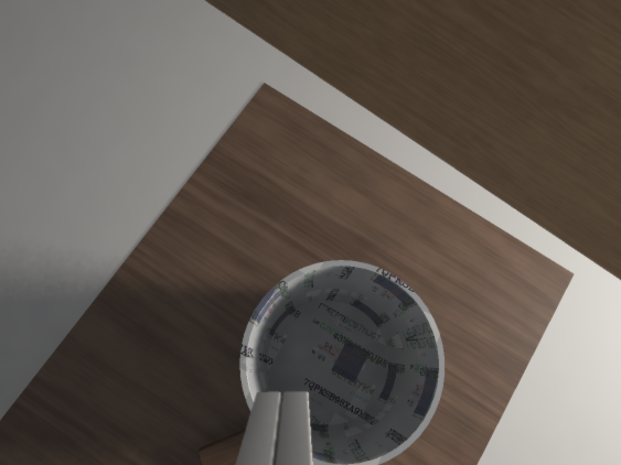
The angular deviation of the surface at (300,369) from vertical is 90 deg.
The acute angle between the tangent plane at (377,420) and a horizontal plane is 85 deg.
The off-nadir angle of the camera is 17 deg.
